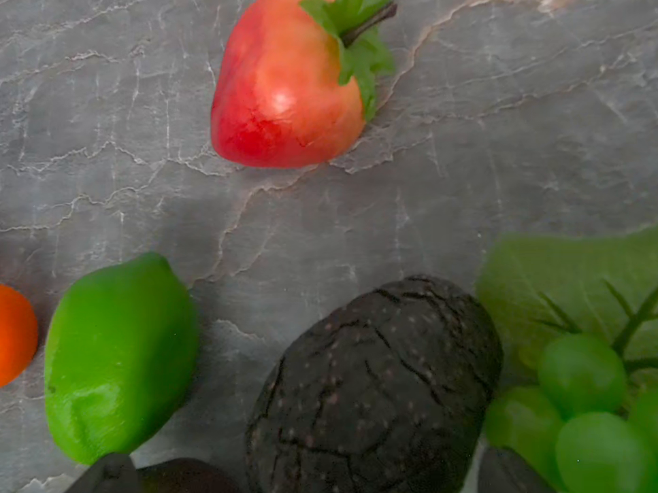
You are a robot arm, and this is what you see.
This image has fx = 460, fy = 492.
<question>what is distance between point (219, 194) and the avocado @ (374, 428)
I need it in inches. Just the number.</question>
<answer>4.9</answer>
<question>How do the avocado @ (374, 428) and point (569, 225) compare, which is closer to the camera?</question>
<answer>avocado @ (374, 428)</answer>
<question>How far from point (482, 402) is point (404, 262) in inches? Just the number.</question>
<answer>2.3</answer>
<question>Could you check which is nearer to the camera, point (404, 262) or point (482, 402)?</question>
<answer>point (482, 402)</answer>
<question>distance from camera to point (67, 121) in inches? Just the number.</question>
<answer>9.3</answer>
